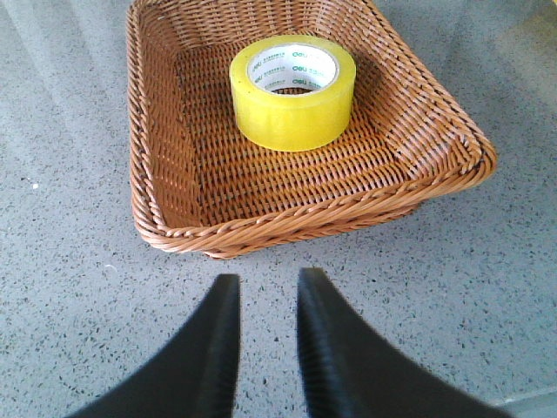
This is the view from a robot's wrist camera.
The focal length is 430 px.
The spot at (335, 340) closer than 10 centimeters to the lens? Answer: yes
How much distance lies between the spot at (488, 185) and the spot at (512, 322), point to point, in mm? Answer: 122 millimeters
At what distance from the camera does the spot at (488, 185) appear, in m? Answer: 0.359 meters
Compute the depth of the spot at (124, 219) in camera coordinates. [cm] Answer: 34.6 centimeters
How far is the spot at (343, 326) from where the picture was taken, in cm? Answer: 7.9 centimeters
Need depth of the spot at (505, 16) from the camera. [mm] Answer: 537 millimeters
